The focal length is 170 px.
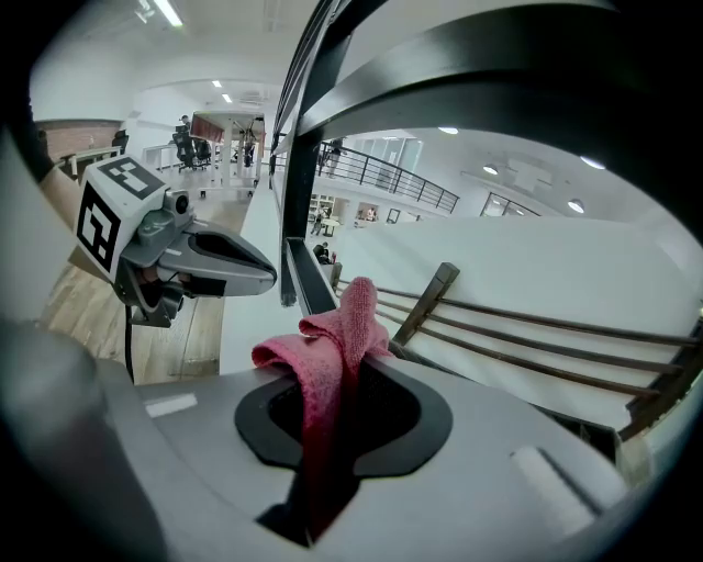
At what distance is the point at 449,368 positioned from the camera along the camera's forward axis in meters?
1.207

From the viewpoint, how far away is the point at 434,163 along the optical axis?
14.567ft

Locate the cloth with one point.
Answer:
(349, 321)

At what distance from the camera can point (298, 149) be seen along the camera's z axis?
0.177 metres

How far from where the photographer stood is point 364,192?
4.027m

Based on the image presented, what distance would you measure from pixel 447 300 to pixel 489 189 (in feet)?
20.855

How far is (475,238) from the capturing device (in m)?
1.089

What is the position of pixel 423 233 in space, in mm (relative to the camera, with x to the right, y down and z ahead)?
(713, -411, 1523)

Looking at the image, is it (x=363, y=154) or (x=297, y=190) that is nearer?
(x=297, y=190)

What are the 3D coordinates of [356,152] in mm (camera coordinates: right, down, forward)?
(140, -3055, 3551)

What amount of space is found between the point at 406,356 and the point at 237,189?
2.240 m

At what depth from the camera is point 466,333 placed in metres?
1.127

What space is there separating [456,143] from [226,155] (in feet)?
20.223

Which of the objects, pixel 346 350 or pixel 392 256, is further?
pixel 392 256

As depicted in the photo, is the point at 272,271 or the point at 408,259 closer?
the point at 272,271

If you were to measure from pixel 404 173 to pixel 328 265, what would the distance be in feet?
12.183

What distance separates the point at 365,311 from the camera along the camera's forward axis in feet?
0.308

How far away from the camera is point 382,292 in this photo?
81.35 inches
